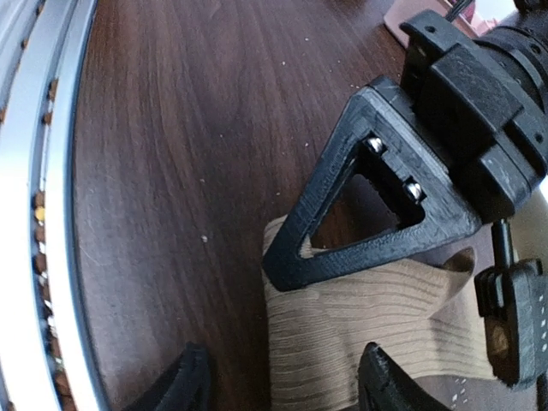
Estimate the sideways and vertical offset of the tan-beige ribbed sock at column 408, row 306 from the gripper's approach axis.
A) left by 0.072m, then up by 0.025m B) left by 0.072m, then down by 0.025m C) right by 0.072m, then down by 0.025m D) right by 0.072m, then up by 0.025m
C) right by 0.072m, then down by 0.025m
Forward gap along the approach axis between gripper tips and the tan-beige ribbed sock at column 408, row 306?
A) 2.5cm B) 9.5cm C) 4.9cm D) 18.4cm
C) 4.9cm
